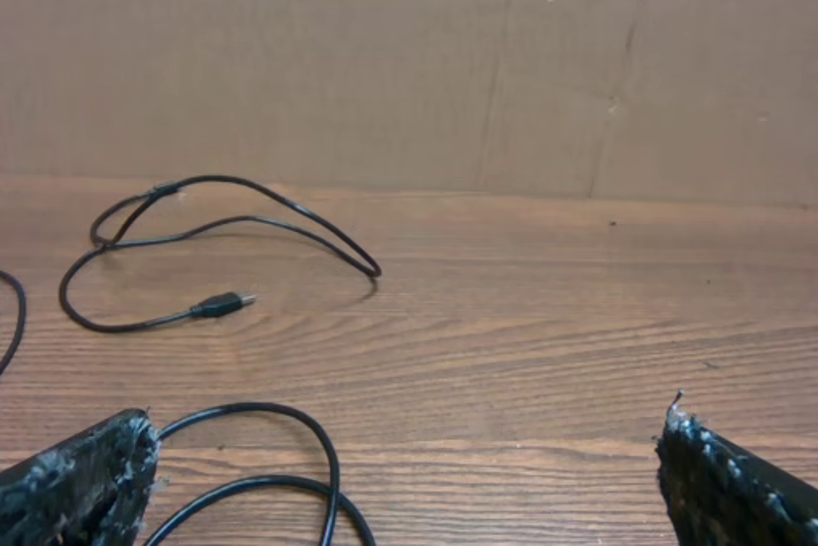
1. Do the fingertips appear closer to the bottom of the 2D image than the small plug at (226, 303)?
Yes.
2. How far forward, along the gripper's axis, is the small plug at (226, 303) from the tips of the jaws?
26.4 cm along the approach axis.
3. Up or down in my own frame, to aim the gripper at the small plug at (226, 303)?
Shift down.
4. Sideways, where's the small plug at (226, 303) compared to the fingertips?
14.1 cm to the left, roughly.
